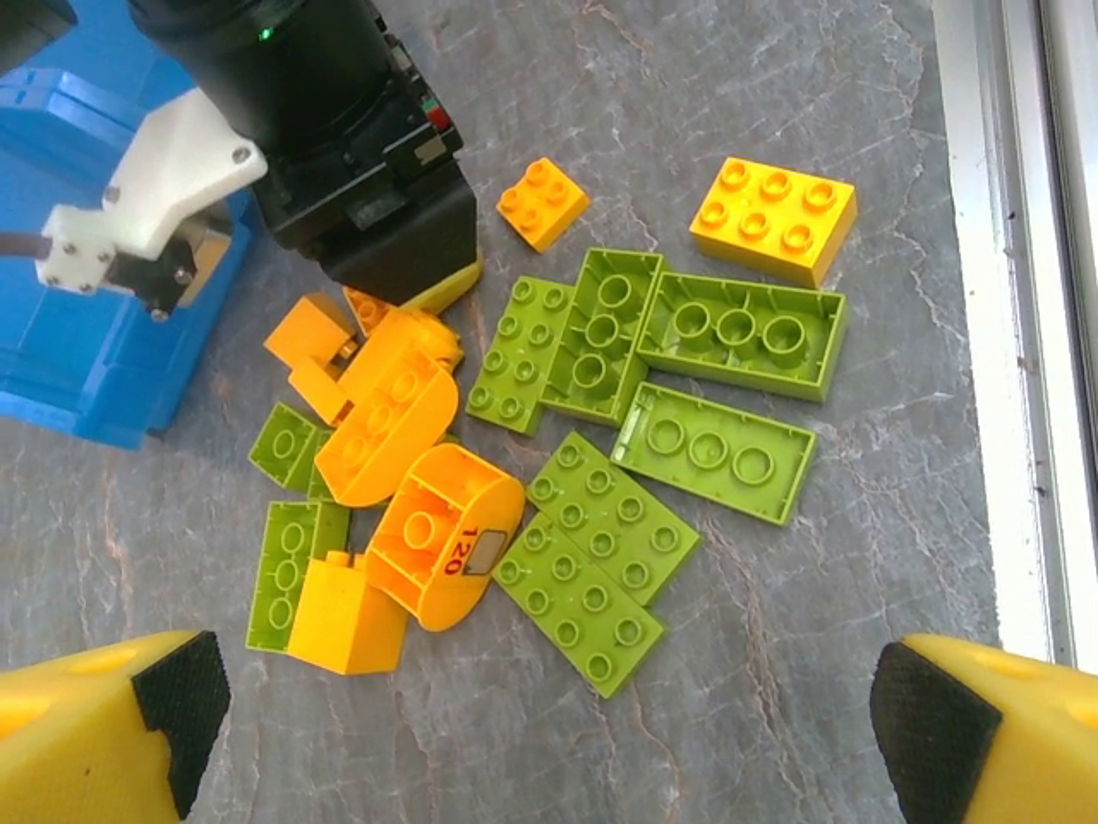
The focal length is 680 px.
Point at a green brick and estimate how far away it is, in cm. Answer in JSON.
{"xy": [738, 459], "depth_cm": 22.7}
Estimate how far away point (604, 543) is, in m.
0.24
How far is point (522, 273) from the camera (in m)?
0.30
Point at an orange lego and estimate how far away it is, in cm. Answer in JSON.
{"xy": [776, 222], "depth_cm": 23.4}
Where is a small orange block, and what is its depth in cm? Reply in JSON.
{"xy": [349, 625], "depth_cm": 25.6}
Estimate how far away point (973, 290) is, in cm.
21.7
